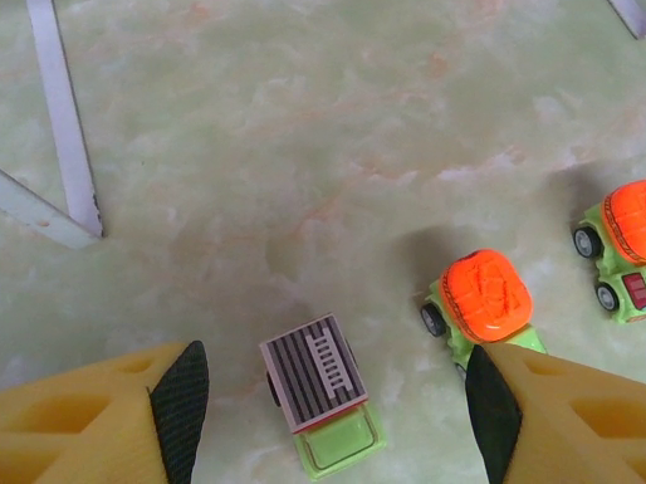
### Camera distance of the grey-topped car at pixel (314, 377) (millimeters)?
Around 153 mm.

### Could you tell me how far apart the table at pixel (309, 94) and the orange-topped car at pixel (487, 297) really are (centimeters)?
Somewhere around 12.2 cm.

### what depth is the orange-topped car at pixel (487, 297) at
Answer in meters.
Roughly 0.164 m from the viewpoint.

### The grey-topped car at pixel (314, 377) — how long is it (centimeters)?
My estimate is 4.5 cm.

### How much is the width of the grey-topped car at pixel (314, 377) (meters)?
Around 0.026 m, I'd say.

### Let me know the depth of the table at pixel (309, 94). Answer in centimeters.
Looks like 23.3 cm.

